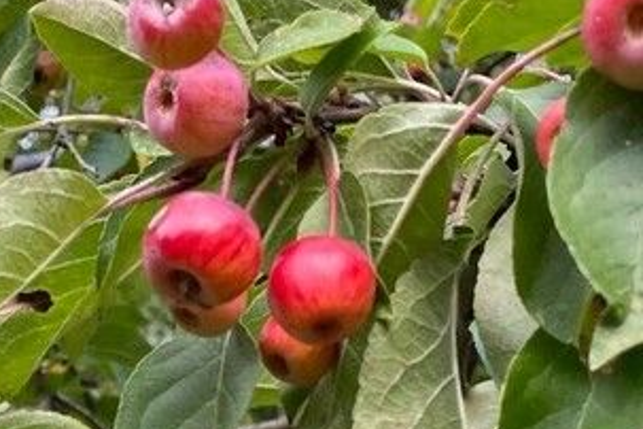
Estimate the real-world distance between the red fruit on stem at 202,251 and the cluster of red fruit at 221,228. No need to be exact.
My estimate is 6 mm.
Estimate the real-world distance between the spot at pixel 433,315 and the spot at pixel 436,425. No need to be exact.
My estimate is 22 mm.
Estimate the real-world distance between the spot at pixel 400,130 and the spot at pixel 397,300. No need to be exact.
My estimate is 32 mm.
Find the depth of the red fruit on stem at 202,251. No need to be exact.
448 mm.
